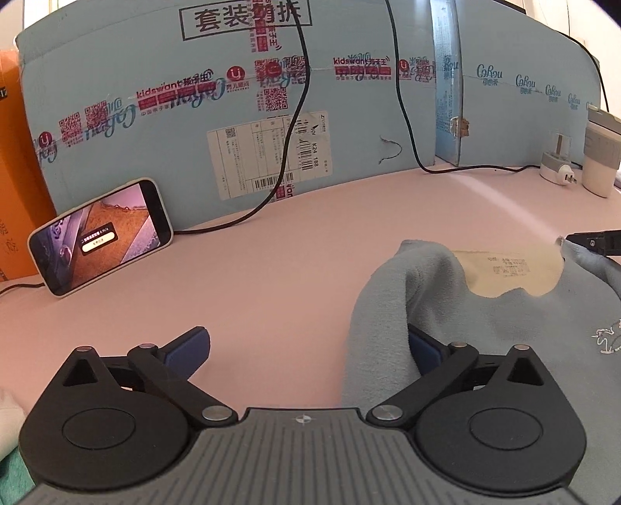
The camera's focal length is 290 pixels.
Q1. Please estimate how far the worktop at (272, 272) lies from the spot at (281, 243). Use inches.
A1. 1.6

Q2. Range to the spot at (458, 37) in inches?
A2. 10.1

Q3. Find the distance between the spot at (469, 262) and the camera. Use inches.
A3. 7.8

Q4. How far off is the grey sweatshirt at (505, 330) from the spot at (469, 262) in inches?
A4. 2.9

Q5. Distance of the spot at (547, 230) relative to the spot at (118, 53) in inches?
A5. 17.9

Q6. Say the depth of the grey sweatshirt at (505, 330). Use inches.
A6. 5.4

